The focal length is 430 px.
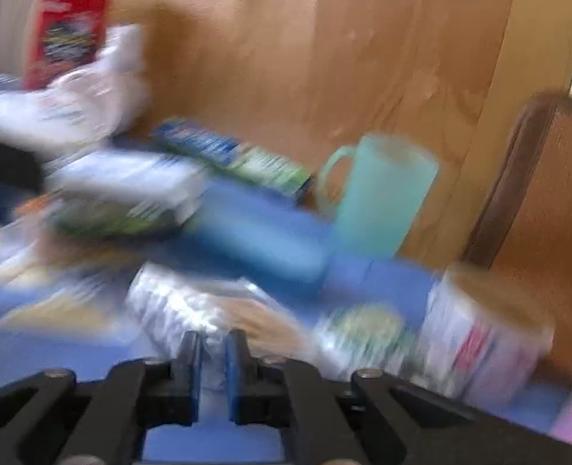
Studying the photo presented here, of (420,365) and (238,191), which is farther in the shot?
(238,191)

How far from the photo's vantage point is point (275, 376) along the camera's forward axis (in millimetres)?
94

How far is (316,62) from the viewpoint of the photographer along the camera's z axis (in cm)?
46.8

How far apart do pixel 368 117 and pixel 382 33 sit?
0.309ft

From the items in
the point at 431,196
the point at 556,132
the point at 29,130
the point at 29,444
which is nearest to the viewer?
the point at 29,444

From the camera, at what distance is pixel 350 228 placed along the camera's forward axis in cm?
40.7

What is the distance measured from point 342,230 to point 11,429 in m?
0.37

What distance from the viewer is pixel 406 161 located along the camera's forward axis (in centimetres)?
39.7

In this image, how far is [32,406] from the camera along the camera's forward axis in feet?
0.21

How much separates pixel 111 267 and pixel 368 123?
0.32m

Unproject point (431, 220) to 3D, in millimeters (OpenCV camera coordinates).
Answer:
(159, -13, 463)

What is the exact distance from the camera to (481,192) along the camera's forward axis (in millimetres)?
437

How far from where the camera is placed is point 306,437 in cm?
6.5

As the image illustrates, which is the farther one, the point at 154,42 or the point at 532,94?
the point at 154,42

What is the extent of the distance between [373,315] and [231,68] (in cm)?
38.3

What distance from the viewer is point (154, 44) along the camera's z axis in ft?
1.77

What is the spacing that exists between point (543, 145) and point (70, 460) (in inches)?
17.71

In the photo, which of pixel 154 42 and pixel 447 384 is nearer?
pixel 447 384

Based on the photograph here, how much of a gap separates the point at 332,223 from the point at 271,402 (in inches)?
13.96

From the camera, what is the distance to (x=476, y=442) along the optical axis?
6.3 centimetres

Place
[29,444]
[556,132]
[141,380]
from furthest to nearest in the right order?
[556,132]
[141,380]
[29,444]

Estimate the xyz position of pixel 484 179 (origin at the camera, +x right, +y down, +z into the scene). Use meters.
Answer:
(0.214, -0.055, 0.433)

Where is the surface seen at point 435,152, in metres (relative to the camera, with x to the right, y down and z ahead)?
(0.162, -0.084, 0.449)
